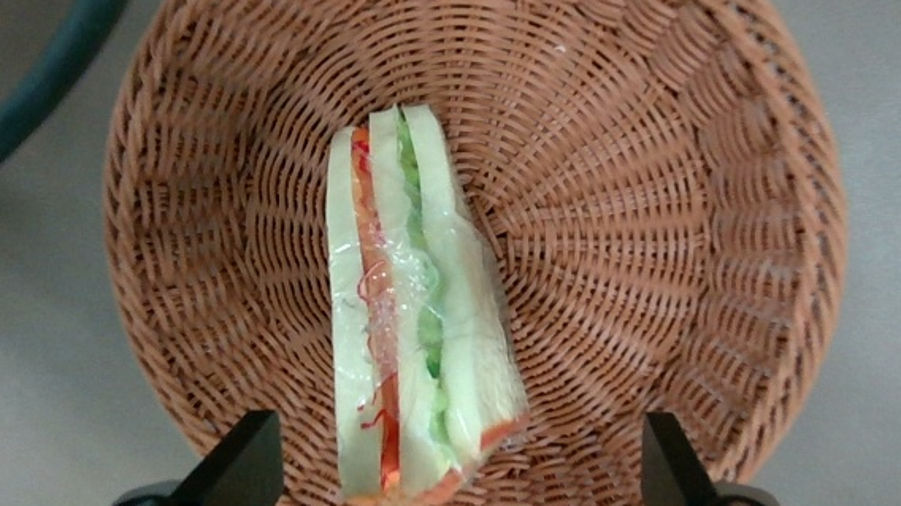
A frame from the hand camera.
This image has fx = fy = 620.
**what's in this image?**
A plastic-wrapped sandwich lies in a round woven basket on a grey surface, with dark gripper fingers at the bottom edge.

**The round reddish-brown wicker basket at (635, 105), the sandwich at (416, 313): which is nearer to the fingertips? Use a full sentence.**
Checking the round reddish-brown wicker basket at (635, 105) against the sandwich at (416, 313), the one nearer my gripper is the sandwich.

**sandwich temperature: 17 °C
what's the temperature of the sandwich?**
17 °C

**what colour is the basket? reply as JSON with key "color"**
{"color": "reddish-brown"}

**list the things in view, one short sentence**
There's a wrapped sandwich, a wicker basket, two black gripper fingers, a grey surface and a dark teal curved object in the corner.

